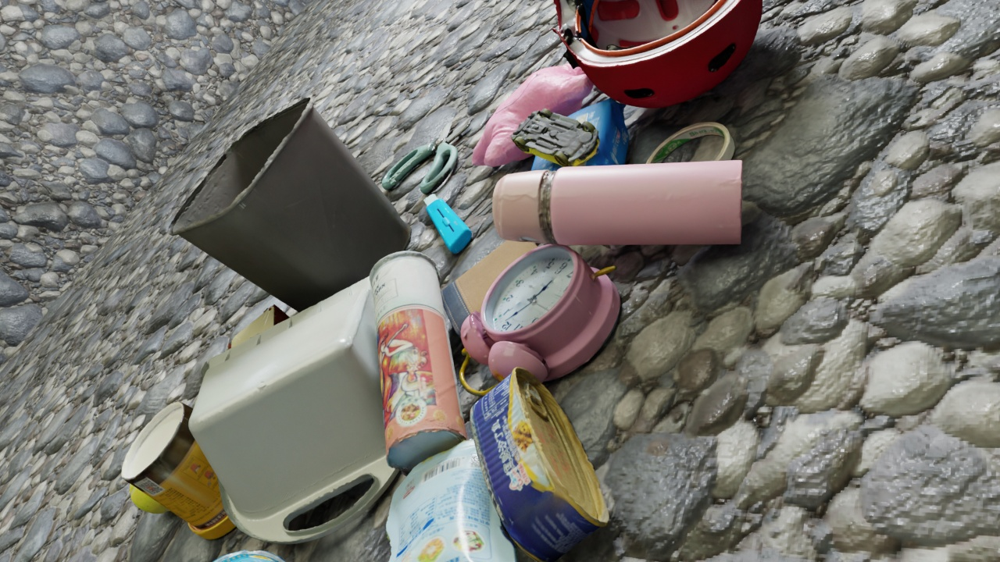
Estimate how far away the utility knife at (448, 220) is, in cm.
90.6
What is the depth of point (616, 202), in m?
0.559
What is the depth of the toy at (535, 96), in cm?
87.4
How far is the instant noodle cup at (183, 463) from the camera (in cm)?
77.4
